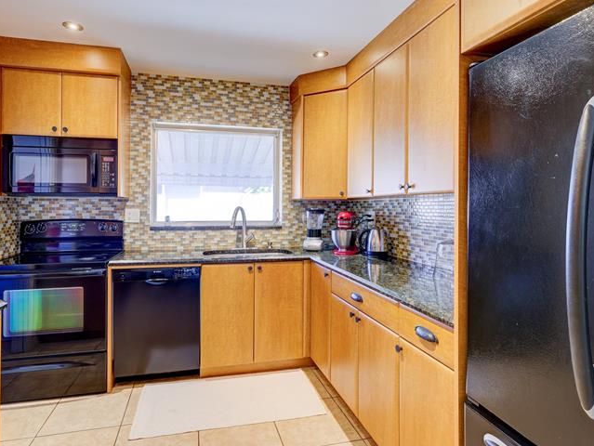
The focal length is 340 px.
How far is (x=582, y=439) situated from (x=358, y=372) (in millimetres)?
1303

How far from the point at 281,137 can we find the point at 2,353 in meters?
2.67

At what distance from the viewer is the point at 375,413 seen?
5.97ft

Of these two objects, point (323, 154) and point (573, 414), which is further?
point (323, 154)

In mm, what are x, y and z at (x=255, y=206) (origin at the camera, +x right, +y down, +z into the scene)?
(-412, -164, 3291)

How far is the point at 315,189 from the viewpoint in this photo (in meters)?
2.93

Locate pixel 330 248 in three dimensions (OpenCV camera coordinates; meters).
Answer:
(0.30, 0.23, 3.21)

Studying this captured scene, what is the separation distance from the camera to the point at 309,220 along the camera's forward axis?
317 centimetres

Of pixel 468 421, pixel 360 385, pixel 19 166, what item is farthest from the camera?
pixel 19 166

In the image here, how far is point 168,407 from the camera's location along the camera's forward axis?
223cm

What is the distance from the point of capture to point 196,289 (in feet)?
8.30

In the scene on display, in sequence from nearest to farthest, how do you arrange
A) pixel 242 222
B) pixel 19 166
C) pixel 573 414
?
1. pixel 573 414
2. pixel 19 166
3. pixel 242 222

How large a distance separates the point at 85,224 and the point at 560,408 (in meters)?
3.04

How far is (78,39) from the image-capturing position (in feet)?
7.41

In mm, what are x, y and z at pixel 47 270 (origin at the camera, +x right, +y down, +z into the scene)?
(-1660, 315, 2216)

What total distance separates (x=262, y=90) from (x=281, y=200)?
1.05 m

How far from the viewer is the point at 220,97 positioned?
3.07 meters

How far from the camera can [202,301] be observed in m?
2.55

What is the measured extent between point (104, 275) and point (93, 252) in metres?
0.55

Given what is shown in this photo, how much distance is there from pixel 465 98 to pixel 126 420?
7.99 feet

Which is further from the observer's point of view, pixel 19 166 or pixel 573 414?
pixel 19 166

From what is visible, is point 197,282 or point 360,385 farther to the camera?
point 197,282

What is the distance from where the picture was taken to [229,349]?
263cm
